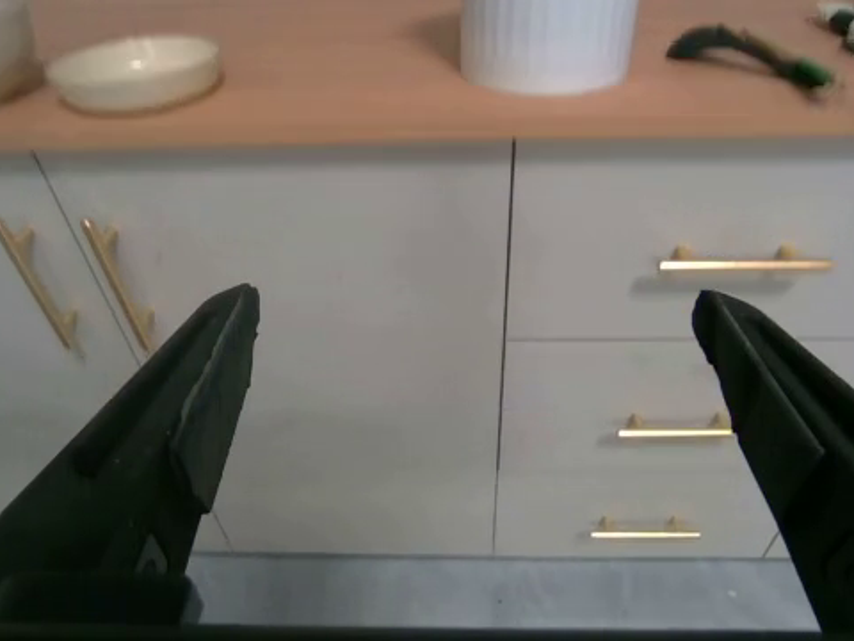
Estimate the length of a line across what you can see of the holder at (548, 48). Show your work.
Actual span ≈ 12.2 cm
Endpoints: (461, 48), (630, 48)
Span in the image = 630 - 461 = 169 px
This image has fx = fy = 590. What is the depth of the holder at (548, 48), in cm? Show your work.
Distance from the camera = focal length × actual span / span in the image = 590 × 12.2 / 169 = 42.6 cm
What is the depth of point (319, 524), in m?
0.781
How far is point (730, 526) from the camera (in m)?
0.770
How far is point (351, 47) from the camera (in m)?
0.525
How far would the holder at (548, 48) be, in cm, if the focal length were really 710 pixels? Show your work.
Distance from the camera = focal length × actual span / span in the image = 710 × 12.2 / 169 = 51.3 cm
